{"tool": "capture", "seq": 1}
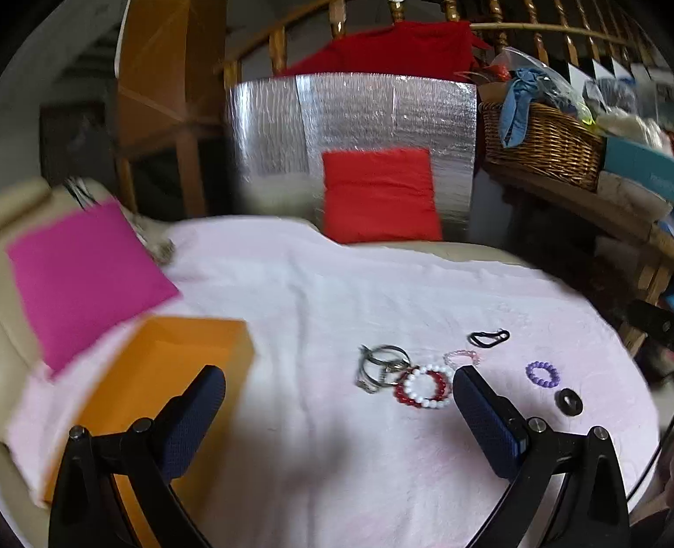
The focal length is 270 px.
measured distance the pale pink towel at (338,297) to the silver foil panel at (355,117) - 76.2 cm
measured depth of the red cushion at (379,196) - 85.5 cm
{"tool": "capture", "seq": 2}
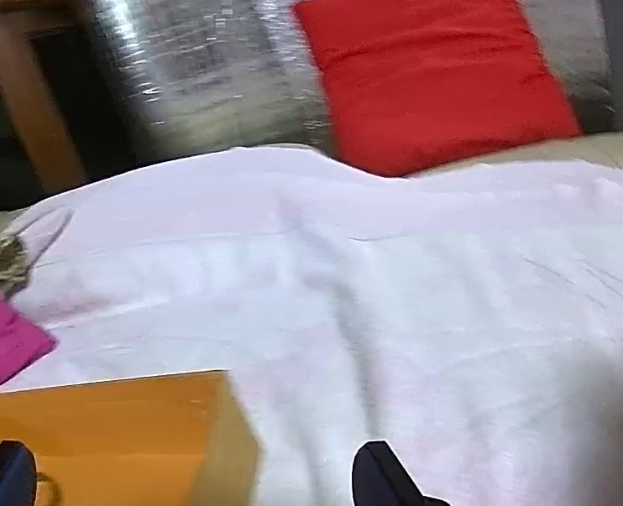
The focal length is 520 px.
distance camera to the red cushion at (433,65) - 77.2 cm
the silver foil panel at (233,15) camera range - 90.6 cm
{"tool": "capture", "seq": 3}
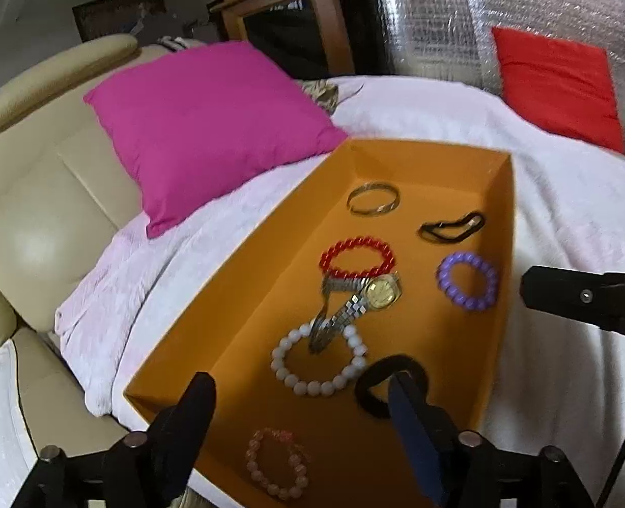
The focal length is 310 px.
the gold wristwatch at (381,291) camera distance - 23.1 cm
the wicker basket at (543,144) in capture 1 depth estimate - 50.9 cm
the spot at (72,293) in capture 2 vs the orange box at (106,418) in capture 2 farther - The spot at (72,293) in capture 2
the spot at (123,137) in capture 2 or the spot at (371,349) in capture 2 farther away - The spot at (123,137) in capture 2
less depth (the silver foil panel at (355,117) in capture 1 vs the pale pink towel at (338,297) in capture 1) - The pale pink towel
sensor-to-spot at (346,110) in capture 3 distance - 63.1 cm
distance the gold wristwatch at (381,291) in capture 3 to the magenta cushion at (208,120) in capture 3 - 38.8 cm
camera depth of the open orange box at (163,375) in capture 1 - 28.1 cm
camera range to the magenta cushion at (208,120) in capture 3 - 44.6 cm
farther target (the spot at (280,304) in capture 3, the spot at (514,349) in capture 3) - The spot at (280,304) in capture 3
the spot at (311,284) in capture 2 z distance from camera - 44.1 cm
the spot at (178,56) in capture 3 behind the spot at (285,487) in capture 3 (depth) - 32.9 cm
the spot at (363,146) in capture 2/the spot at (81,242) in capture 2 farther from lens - The spot at (363,146) in capture 2
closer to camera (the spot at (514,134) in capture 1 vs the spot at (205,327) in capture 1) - The spot at (205,327) in capture 1
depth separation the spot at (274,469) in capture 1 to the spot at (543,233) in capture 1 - 62.9 cm
